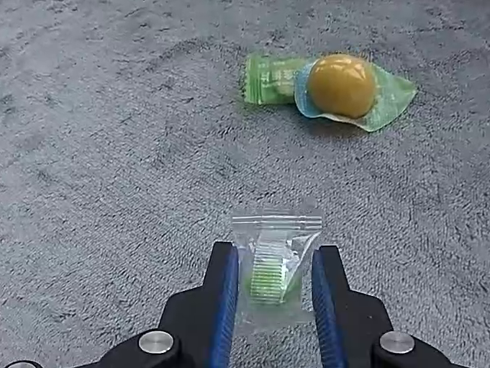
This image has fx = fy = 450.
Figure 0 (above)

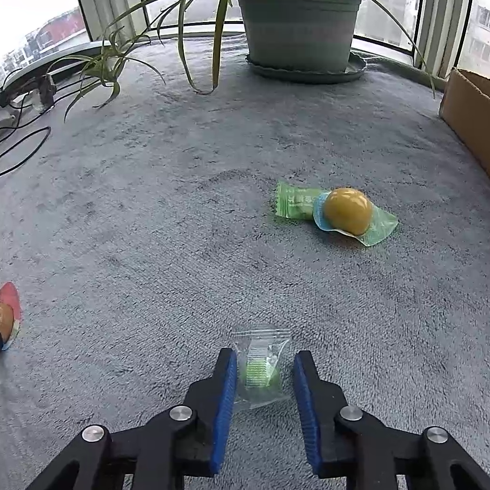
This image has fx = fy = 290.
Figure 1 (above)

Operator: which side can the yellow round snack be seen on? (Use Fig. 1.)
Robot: right
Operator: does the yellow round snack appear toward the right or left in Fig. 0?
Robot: right
